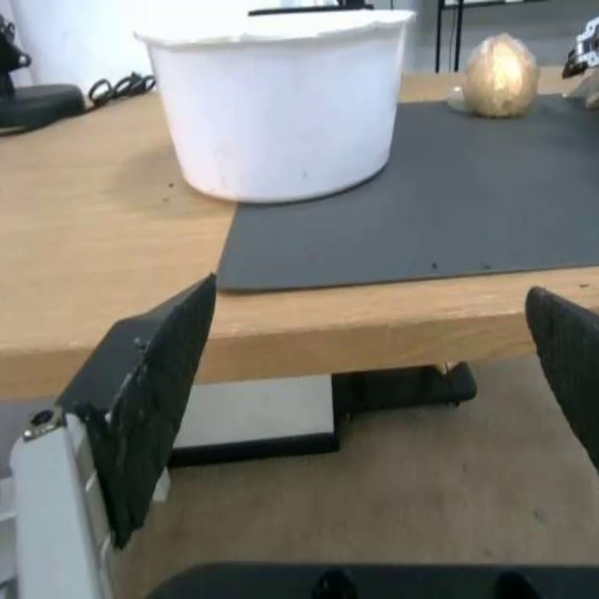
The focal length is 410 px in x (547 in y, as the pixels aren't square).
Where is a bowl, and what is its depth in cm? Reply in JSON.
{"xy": [271, 107], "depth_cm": 27.3}
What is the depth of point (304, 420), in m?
1.164
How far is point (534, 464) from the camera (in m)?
1.125
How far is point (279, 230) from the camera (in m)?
0.286
